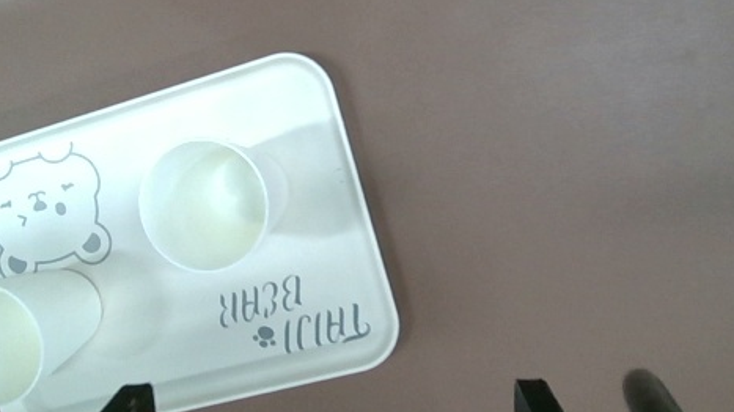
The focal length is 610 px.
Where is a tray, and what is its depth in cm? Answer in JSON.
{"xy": [302, 312], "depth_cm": 42.3}
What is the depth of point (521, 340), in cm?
40.8
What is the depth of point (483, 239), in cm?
40.7
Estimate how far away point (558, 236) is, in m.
0.401
